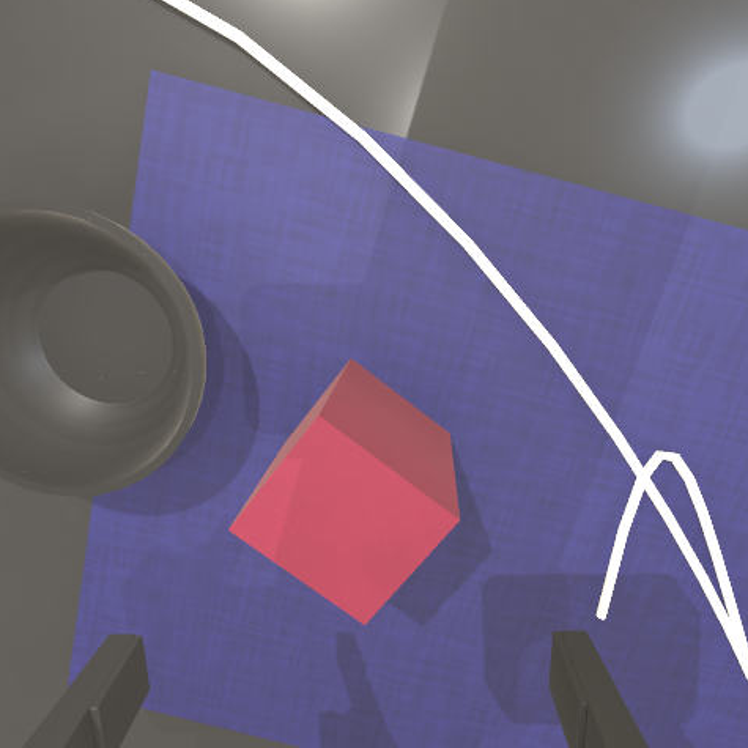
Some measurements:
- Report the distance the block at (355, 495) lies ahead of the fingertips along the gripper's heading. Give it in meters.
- 0.044 m
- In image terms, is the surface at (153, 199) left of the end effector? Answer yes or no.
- yes
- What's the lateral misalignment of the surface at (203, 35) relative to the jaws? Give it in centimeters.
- 5.3 cm to the left
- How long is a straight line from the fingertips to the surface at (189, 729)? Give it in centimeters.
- 19.4 cm
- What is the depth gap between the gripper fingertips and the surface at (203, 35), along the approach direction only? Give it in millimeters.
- 114 mm
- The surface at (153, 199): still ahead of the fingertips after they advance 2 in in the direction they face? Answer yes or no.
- yes
